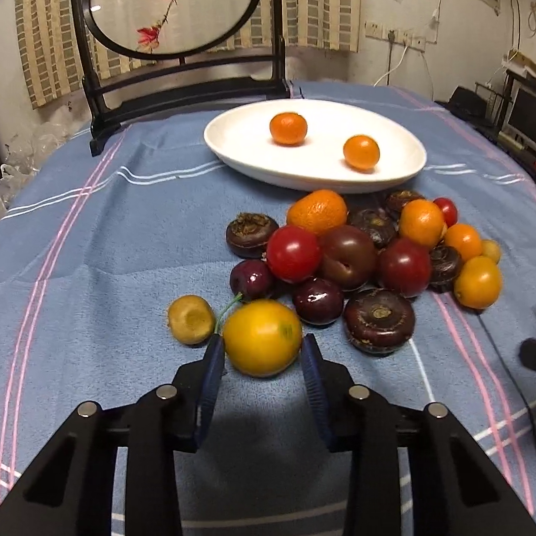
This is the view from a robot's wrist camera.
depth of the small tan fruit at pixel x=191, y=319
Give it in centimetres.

13.7 centimetres

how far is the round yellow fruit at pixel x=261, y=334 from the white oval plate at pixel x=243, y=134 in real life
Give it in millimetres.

283 millimetres

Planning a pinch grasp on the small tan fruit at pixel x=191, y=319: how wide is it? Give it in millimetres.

26 millimetres

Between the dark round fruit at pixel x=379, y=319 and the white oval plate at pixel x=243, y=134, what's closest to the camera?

the dark round fruit

